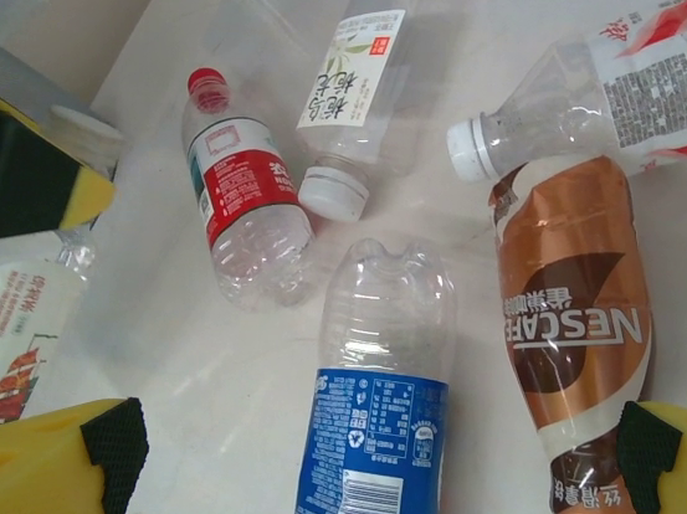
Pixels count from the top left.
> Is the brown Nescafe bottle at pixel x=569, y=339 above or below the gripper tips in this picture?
Above
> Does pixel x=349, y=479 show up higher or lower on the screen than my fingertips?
Lower
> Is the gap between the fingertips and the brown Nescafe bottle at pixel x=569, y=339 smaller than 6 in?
Yes
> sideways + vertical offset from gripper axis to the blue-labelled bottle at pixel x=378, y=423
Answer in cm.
Left: 0.1 cm, down: 8.1 cm
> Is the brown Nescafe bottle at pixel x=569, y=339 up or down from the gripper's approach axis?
Down
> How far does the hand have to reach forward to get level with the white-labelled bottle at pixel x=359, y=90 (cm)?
Approx. 22.6 cm
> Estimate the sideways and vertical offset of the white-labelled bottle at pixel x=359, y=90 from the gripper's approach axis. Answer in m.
Left: 0.013 m, up: 0.028 m
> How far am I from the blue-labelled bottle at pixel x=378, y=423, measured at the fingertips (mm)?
Approx. 113 mm
